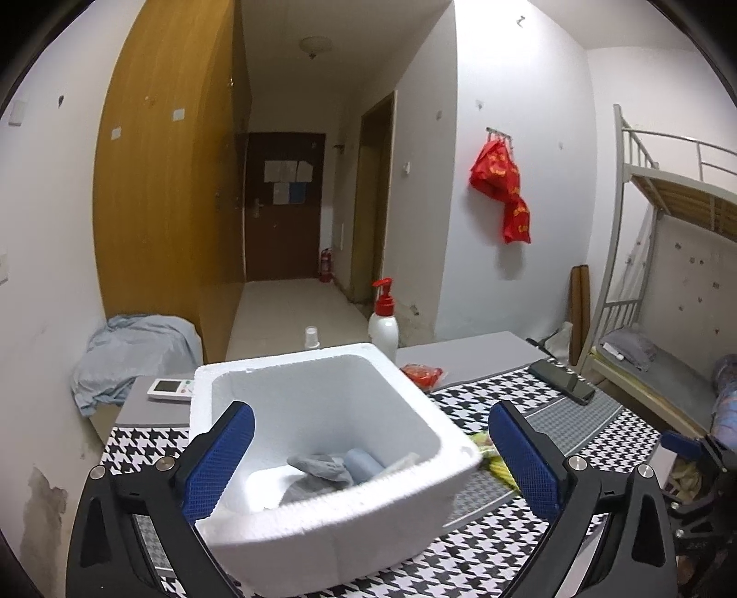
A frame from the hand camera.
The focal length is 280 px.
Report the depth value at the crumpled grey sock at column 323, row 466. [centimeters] 25.5 centimeters
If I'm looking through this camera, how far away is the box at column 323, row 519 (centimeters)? 11.3 centimeters
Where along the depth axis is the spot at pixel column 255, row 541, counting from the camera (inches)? 3.7 inches
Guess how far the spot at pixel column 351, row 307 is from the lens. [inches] 117.4 inches
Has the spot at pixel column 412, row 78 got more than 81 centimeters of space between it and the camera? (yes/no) Yes
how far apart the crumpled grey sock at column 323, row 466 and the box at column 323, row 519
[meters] 0.152 meters
